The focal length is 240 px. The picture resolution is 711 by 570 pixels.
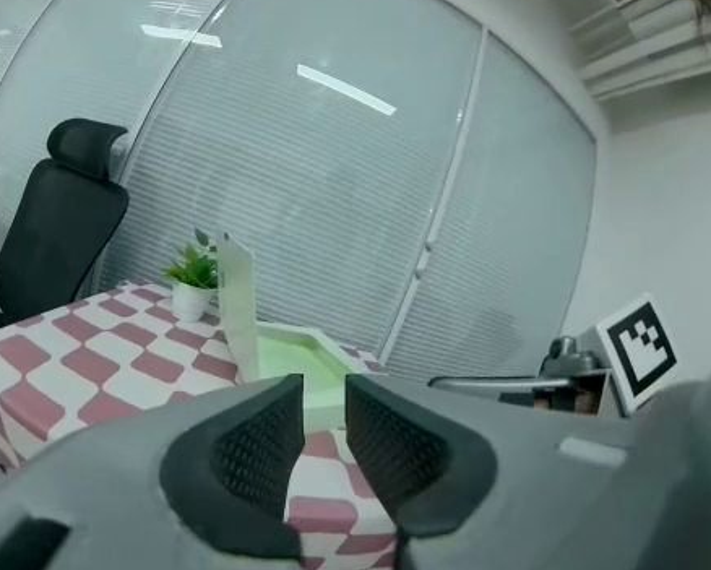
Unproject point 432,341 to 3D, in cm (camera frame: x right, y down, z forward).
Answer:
(31.9, 23.7, 100.3)

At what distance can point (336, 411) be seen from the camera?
388 mm

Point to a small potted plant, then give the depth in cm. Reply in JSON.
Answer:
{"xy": [193, 270], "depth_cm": 50.8}

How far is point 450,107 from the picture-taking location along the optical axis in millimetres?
831

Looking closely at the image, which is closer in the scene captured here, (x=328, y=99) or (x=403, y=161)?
(x=328, y=99)

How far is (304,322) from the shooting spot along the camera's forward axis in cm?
84.3

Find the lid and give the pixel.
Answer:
[237,310]

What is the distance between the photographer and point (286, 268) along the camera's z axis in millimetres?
787

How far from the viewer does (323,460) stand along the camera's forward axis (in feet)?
1.047

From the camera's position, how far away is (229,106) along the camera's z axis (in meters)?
0.612

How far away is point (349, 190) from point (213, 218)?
46.4 centimetres

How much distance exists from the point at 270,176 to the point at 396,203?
0.451 m

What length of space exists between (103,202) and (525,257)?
1.637 meters

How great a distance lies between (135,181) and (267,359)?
72.7 centimetres

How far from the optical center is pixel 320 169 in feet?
2.454

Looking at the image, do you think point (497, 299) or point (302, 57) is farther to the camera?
point (497, 299)

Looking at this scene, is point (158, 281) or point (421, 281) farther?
point (421, 281)

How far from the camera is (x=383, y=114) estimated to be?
30.10 inches

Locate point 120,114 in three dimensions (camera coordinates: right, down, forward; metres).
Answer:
(-0.787, -0.563, 0.485)
